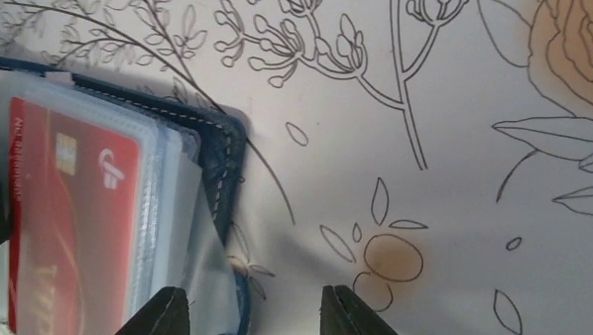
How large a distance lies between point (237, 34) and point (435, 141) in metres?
0.051

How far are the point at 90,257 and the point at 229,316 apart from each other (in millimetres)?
43

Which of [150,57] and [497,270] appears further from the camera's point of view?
[150,57]

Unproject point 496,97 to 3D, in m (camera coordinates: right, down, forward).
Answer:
(0.037, -0.013, 0.084)

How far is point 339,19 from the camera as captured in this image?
0.092 m

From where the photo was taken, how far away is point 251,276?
11.3 cm

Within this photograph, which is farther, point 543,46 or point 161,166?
point 161,166

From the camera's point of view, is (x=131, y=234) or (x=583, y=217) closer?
(x=583, y=217)

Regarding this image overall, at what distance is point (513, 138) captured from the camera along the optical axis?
8.5 centimetres

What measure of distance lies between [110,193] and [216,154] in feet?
0.099

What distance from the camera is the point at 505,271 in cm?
9.0

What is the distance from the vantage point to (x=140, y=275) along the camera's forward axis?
109 mm

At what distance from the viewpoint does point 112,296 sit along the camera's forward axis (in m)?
0.115

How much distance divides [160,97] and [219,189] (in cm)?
3.0

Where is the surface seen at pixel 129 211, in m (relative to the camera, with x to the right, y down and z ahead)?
(-0.043, 0.011, 0.106)

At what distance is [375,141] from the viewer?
0.309 ft

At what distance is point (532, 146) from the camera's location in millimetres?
84

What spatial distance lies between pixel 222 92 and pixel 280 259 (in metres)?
0.045

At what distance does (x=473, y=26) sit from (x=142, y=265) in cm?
9.4

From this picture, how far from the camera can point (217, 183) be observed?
0.109 meters

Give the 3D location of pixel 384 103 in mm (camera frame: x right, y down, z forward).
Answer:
(18, -13, 92)
